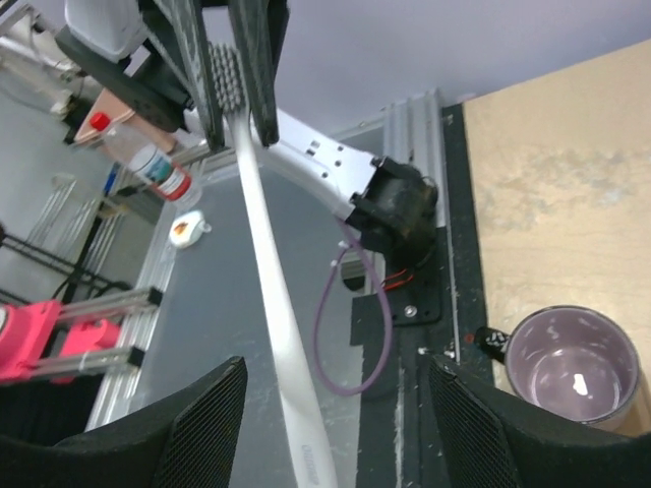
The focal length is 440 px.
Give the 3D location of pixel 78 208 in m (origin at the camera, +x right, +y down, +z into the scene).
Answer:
(-1.400, -0.199, 2.563)

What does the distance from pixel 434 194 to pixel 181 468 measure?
53.1 cm

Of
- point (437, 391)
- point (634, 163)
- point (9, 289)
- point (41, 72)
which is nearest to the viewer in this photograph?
point (437, 391)

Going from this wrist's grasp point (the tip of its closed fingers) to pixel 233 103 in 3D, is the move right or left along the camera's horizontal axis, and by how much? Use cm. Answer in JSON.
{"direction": "left", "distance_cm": 3.4}

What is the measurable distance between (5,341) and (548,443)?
988mm

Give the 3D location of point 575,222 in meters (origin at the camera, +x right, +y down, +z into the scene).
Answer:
(0.282, -0.025, 0.483)

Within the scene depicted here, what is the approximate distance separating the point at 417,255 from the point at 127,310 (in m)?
0.54

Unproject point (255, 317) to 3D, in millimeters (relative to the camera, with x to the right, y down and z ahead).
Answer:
(-101, 108, 648)

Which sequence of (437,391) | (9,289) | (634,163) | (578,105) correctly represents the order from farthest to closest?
(9,289)
(578,105)
(634,163)
(437,391)

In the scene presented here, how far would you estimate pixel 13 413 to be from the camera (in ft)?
3.07

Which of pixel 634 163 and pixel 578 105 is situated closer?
pixel 634 163

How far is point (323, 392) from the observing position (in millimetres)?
528

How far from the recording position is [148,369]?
28.07 inches

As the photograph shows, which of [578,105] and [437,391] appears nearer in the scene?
[437,391]

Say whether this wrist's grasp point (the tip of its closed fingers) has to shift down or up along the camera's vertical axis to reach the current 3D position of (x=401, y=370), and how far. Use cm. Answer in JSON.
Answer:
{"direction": "down", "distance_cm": 10.5}

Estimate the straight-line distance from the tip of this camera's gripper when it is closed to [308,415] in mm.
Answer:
28

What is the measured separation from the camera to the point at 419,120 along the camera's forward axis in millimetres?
693

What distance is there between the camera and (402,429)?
0.46m

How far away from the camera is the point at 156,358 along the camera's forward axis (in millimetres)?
717

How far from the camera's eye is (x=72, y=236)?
250.3 cm

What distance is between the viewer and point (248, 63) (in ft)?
0.44

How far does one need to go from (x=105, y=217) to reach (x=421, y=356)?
8.553 ft

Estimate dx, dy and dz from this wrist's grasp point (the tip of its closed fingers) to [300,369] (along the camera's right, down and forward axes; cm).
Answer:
(-1.3, 0.6, 0.9)

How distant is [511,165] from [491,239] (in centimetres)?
11.4

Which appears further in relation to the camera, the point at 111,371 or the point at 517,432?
the point at 111,371

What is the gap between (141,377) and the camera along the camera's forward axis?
2.333 feet

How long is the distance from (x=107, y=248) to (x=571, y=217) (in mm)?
2535
